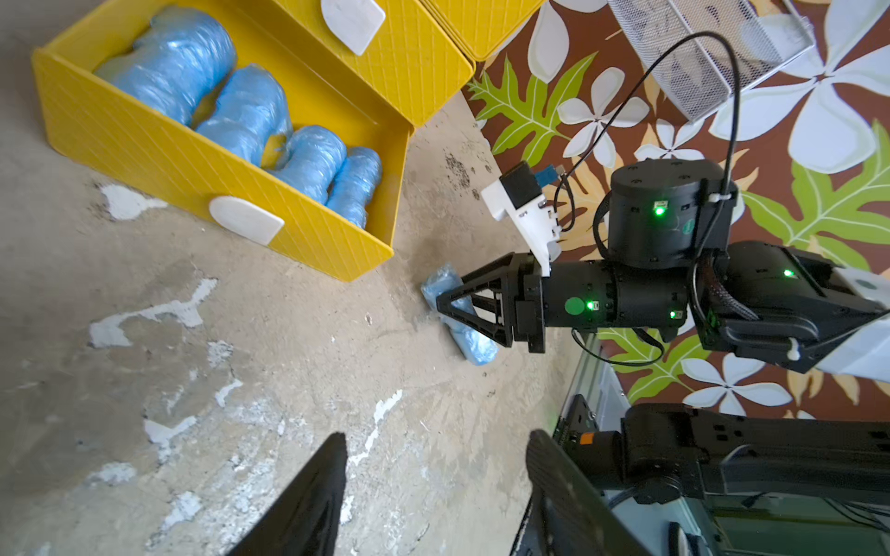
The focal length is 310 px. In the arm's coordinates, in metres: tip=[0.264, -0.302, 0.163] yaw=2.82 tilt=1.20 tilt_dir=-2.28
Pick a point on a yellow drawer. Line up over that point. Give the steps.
Yellow drawer: pixel (103, 128)
Where the gripper would land: (265, 468)
Gap right in the image ≈ -0.131 m
Gap up in the image ≈ 0.131 m
Image right, in the arm's axes = (cos(yaw), sin(yaw)) = (cos(2.82), sin(2.82)) = (-0.949, 0.316)
Image up, in the arm's axes = (-sin(yaw), cos(yaw)) = (-0.316, -0.949)
Move = gap right * image right + gap up * image up = -0.131 * (-0.949, 0.316) + 0.131 * (-0.316, -0.949) = (0.083, -0.166) m
Target = tip + move = (0.264, -0.302) + (0.083, -0.166) = (0.347, -0.468) m
Distance to move = sqrt(0.083^2 + (-0.166)^2) = 0.186 m
Lined up before the move (within 0.02 m)? 0.186 >= 0.02, so no
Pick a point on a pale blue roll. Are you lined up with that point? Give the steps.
Pale blue roll: pixel (183, 56)
Where the gripper would land: (265, 468)
Gap right in the image ≈ -0.126 m
Gap up in the image ≈ 0.207 m
Image right, in the arm's axes = (cos(yaw), sin(yaw)) = (cos(2.82), sin(2.82)) = (-0.949, 0.316)
Image up, in the arm's axes = (-sin(yaw), cos(yaw)) = (-0.316, -0.949)
Move = gap right * image right + gap up * image up = -0.126 * (-0.949, 0.316) + 0.207 * (-0.316, -0.949) = (0.054, -0.236) m
Target = tip + move = (0.264, -0.302) + (0.054, -0.236) = (0.318, -0.538) m
Distance to move = sqrt(0.054^2 + (-0.236)^2) = 0.242 m
Lined up (within 0.02 m)? 0.242 >= 0.02, so no
